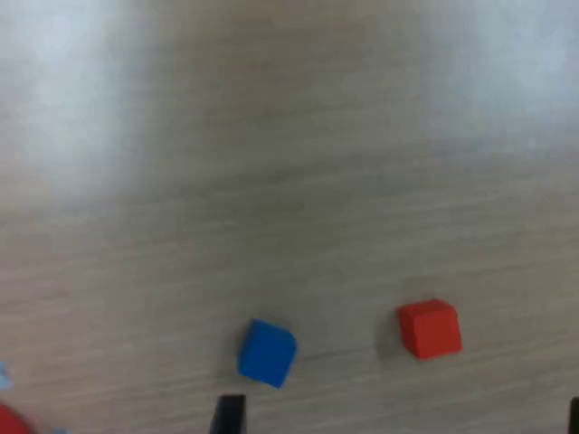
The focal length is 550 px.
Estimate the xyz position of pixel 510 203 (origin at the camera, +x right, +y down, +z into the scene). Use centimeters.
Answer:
(13.4, -0.9, 33.7)

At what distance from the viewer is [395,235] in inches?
12.97

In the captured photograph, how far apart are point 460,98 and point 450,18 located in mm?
46

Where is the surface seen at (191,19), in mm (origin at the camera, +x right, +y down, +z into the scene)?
(-54, -111, 309)

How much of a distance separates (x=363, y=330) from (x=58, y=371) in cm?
17.4

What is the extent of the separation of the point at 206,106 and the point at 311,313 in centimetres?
13.4

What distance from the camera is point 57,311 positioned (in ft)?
1.01

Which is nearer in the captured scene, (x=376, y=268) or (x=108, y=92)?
(x=108, y=92)

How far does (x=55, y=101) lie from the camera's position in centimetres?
30.3

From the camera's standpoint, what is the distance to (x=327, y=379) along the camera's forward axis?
0.33 meters

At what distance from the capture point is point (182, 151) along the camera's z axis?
0.31 m

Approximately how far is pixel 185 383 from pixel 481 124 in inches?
9.10

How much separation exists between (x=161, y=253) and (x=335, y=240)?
100mm

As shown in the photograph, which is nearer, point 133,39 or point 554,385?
point 133,39

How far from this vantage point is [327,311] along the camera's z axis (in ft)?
1.07

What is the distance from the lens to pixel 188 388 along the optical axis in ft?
1.05

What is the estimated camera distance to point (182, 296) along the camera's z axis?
31.6cm

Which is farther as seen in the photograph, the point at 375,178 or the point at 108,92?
the point at 375,178

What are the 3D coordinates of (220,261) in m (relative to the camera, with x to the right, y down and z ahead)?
(-0.039, 0.025, 0.318)

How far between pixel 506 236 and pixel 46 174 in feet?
0.88

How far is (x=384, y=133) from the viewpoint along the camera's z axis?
325 mm
